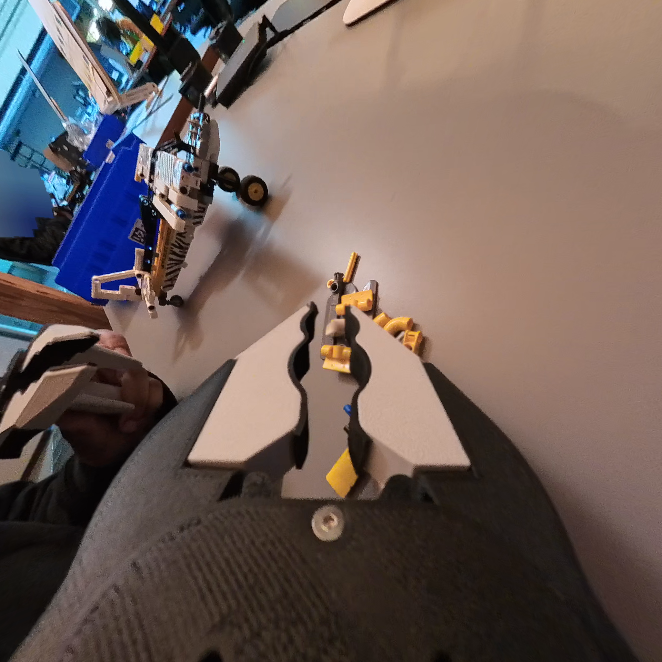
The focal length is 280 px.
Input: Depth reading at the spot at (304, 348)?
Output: 10.3 cm
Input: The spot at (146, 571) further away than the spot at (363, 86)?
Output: nope
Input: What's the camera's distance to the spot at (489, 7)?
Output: 20.2 cm
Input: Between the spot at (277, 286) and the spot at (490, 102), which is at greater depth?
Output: the spot at (277, 286)
